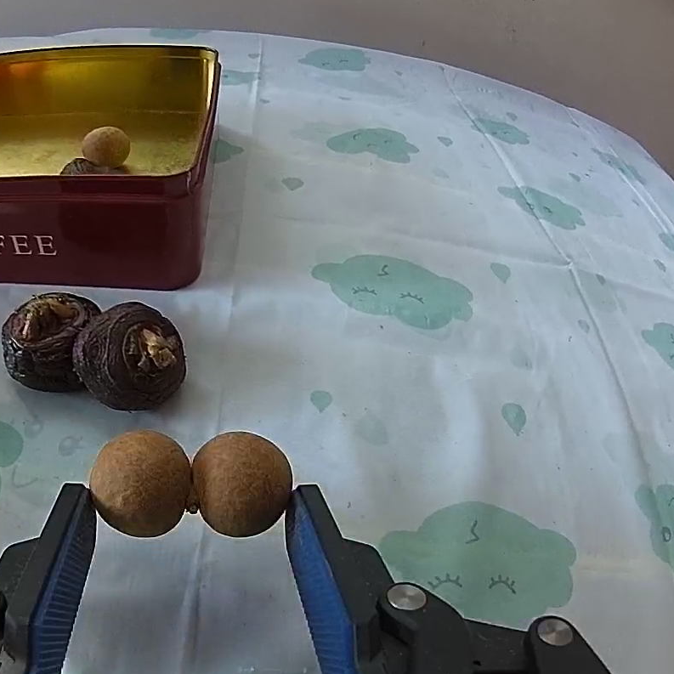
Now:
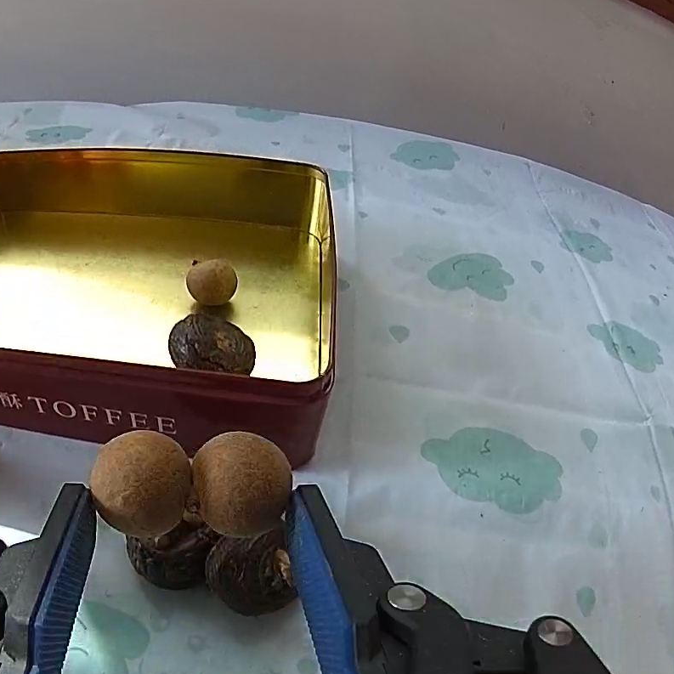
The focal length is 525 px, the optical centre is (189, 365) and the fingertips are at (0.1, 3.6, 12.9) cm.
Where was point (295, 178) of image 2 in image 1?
[189, 62]
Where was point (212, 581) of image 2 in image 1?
[79, 367]
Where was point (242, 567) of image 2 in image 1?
[106, 344]
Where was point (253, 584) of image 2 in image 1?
[118, 363]
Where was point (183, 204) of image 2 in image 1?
[86, 99]
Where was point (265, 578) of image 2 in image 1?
[129, 356]
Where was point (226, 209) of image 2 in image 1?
[126, 100]
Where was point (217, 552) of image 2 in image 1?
[82, 335]
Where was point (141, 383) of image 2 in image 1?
[21, 203]
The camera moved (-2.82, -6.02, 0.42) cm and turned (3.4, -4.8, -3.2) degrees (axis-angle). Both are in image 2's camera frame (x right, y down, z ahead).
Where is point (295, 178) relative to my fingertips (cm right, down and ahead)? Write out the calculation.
Match in image 1: (189, 62)
Lens distortion: too large to triangulate
Depth ~ 29.4 cm
Right of the camera ~ 6.3 cm
Down from the camera ~ -11.1 cm
Offset = (right, down, depth) - fingertips = (6.3, -11.1, 29.4) - (0.1, 3.6, 12.9) = (6.2, -14.7, 16.5) cm
Would closing now pinch that exact spot? no
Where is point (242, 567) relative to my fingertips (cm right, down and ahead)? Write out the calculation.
Match in image 1: (106, 344)
Lens distortion: small
With the camera's turn undone = (106, 344) rotated by (-3.4, 4.8, 3.2) degrees = (151, 372)
Disparity in y = 372 - 567 = -195 px
Pixels from centre = 372 - 365 = 7 px
Depth = (focal length * move down - pixels from centre * move ahead) / disparity = (525 * (-6.02) - 7 * 0.42) / (-195) = (-3160.5 - 2.94) / (-195) = -3163.44 / (-195) = 16.2 cm
Right of the camera ~ 1.7 cm
Down from the camera ~ 6.6 cm
Offset = (right, down, depth) - fingertips = (1.7, 6.6, 16.2) - (0.1, 3.6, 12.9) = (1.6, 3.0, 3.3) cm
Would closing now pinch that exact spot? no
